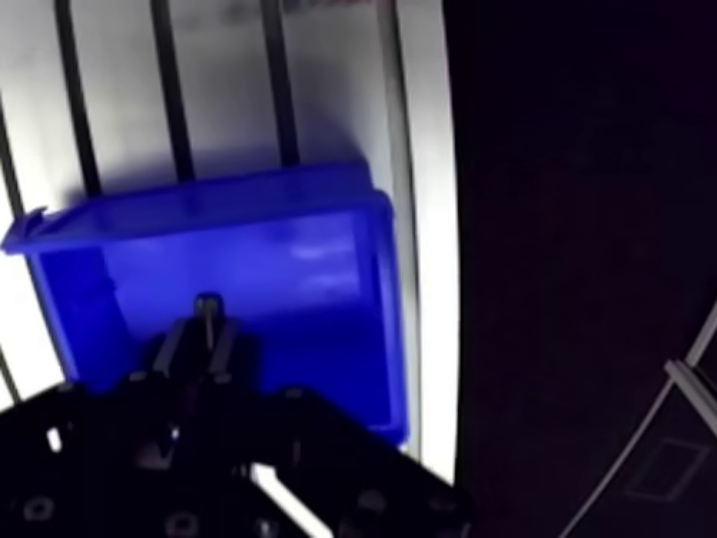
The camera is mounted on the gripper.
**Question:** Tell me the distance from the viewpoint to pixel [507, 133].
**Answer:** 117.9 cm.

**Question:** Depth reading at pixel [593, 238]?
**Answer:** 128.4 cm.

**Question:** Which is closer: pixel [596, 511], pixel [412, 155]?
**Answer:** Pixel [412, 155].

**Question:** Is pixel [491, 169] less than 200 cm out from the lens?
**Answer:** Yep.

**Question:** Quick check: how far is pixel [491, 169] from pixel [593, 238]?
**Answer:** 32.9 cm.

**Question:** Checking: how far is pixel [596, 511] from pixel [193, 286]?
**Answer:** 186.3 cm.

**Question:** Straight-line distance, pixel [507, 133] to pixel [365, 99]?
**Answer:** 102.8 cm.

